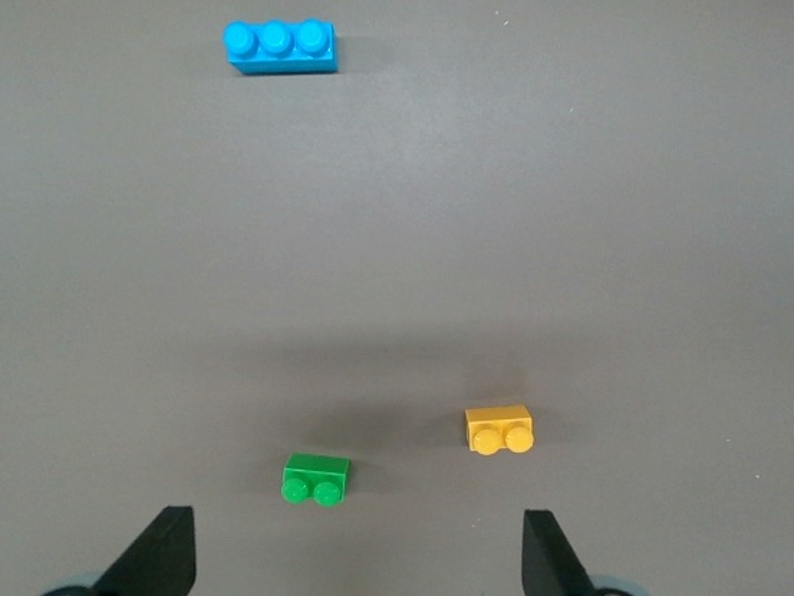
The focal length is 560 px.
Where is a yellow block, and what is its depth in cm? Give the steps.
Pixel: (498, 430)
Endpoints: (467, 433), (533, 427)
Apparent size = sqrt((533 - 467)^2 + (433 - 427)^2) = 66 px
Actual size ≈ 6.5 cm
Distance = focal length * actual size / apparent size = 560 * 6.5 / 66 = 55.2 cm
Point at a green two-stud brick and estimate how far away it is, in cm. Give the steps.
Pixel: (316, 480)
Endpoints: (282, 476), (346, 483)
Apparent size = sqrt((346 - 282)^2 + (483 - 476)^2) = 64 px
Actual size ≈ 6.5 cm
Distance = focal length * actual size / apparent size = 560 * 6.5 / 64 = 56.9 cm
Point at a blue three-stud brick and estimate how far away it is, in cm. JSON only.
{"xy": [282, 45], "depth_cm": 47.8}
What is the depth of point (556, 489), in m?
0.596
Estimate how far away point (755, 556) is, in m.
0.607
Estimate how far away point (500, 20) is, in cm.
51.7
